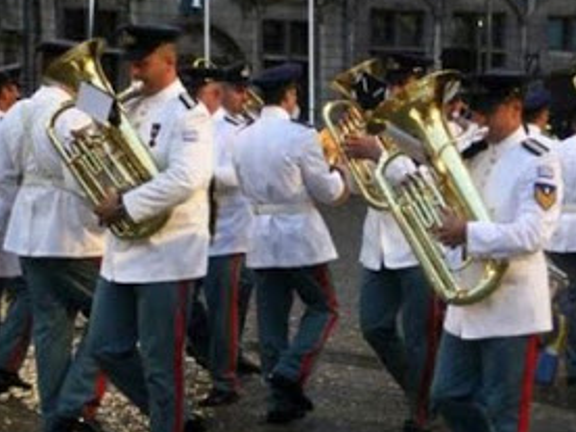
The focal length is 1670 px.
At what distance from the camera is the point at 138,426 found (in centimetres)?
982

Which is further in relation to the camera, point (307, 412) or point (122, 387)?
point (307, 412)

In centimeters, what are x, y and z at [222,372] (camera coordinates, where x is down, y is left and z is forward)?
(101, 42, 1083)

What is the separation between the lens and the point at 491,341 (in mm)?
7462

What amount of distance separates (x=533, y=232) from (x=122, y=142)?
6.92ft

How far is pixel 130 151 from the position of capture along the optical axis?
26.8ft

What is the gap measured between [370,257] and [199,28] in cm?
2958

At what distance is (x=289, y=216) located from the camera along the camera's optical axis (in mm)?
10693

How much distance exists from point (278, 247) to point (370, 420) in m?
1.27

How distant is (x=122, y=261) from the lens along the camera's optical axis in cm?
816

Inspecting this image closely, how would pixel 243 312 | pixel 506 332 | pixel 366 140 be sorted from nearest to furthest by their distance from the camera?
1. pixel 506 332
2. pixel 366 140
3. pixel 243 312

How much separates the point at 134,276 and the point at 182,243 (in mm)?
284

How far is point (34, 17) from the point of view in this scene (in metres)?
37.3

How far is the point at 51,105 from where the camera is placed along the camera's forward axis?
9123mm

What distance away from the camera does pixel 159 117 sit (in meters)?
8.28

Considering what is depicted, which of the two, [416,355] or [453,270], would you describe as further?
[416,355]

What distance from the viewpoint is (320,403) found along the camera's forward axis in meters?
10.7

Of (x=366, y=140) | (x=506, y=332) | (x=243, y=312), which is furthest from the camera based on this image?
(x=243, y=312)

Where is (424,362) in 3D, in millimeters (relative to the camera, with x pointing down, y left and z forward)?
(847, -793, 9686)

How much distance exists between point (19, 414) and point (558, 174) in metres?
4.13

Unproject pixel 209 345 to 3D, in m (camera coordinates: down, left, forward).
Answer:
(0.85, 0.51, 11.02)

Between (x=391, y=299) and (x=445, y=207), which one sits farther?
(x=391, y=299)

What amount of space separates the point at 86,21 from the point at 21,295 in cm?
2813
